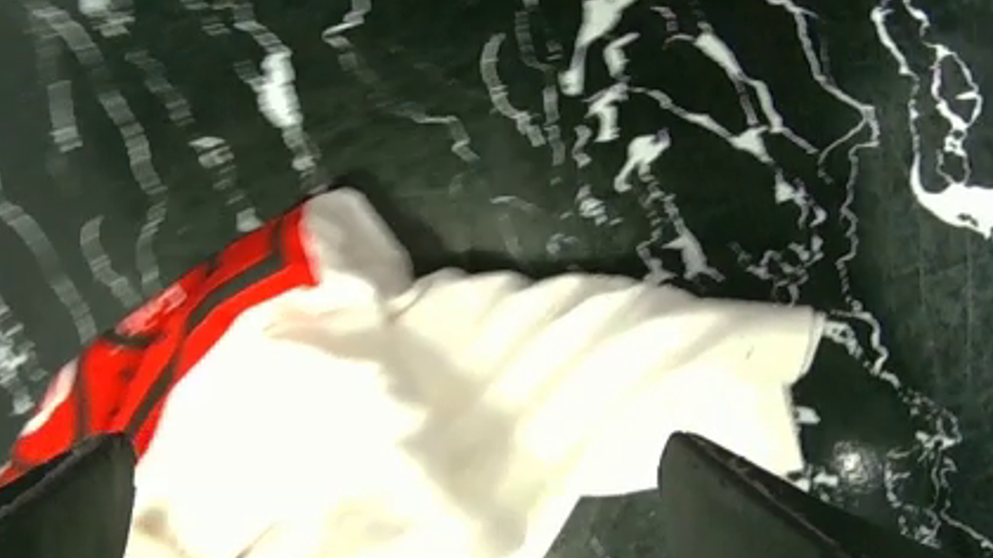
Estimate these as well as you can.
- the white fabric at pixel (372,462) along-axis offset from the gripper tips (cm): 11
